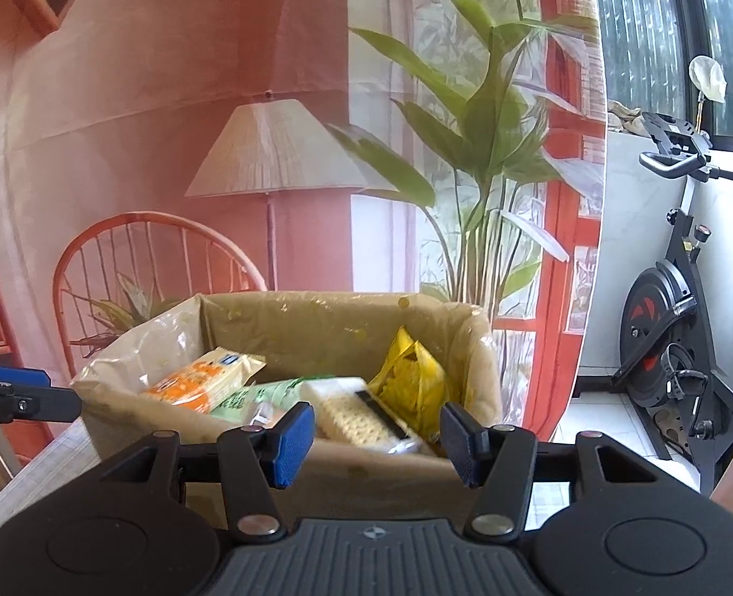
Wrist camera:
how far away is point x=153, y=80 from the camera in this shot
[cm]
42.2 cm.
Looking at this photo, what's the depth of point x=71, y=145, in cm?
43.6 cm.
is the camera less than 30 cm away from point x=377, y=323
No.
